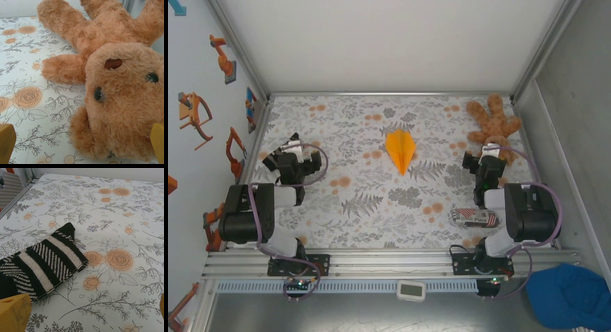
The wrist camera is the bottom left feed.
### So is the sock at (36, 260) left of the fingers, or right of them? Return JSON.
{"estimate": "left"}

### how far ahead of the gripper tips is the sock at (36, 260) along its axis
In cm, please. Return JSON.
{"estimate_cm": 8.7}

